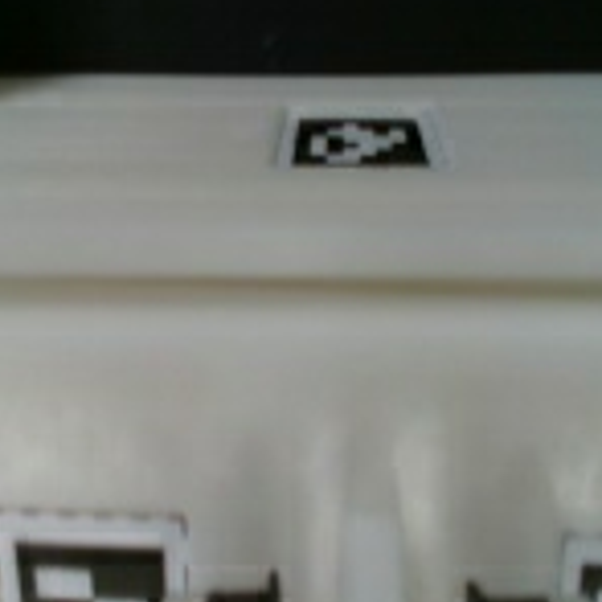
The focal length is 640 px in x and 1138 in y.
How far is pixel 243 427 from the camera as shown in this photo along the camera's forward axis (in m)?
0.081

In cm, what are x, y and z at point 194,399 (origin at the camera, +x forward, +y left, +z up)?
(8.1, 1.3, -0.7)

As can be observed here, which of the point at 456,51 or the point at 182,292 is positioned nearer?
the point at 182,292

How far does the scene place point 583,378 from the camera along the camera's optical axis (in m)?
0.076

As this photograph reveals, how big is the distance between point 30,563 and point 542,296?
6.8 centimetres

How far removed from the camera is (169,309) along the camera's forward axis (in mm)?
79

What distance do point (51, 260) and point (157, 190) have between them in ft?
0.045

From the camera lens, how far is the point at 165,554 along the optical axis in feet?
0.283

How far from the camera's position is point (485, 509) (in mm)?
81

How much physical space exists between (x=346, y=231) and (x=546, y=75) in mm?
64

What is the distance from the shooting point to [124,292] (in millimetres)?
79

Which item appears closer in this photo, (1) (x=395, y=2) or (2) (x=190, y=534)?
(2) (x=190, y=534)

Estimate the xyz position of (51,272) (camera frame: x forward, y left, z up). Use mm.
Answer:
(80, 30, 2)

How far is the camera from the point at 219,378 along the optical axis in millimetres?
80

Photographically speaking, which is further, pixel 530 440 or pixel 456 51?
pixel 456 51

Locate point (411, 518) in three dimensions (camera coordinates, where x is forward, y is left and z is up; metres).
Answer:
(0.082, -0.014, -0.016)

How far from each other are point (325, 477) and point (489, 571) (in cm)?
2.2

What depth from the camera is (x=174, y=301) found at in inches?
3.10

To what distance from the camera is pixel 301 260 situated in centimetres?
7.8

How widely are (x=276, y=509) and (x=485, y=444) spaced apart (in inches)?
1.05
